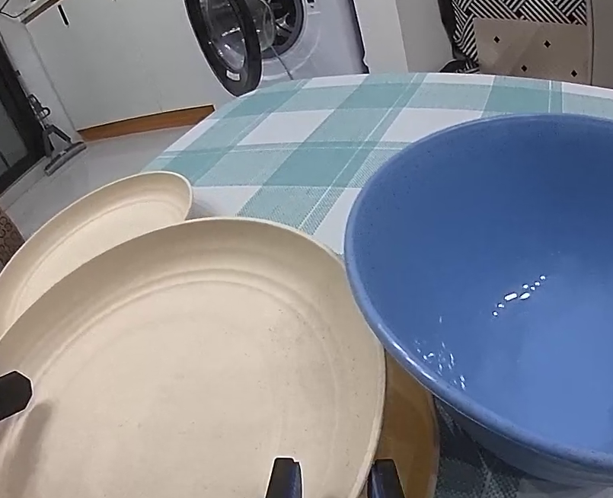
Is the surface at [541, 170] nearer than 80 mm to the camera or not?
No.
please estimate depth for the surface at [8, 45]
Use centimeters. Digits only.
195.6
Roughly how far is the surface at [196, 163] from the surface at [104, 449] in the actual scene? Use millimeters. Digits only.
336
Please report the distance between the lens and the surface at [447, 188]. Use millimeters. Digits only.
184
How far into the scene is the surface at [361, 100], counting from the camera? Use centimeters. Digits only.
47.8
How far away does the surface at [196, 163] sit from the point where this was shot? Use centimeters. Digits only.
45.7
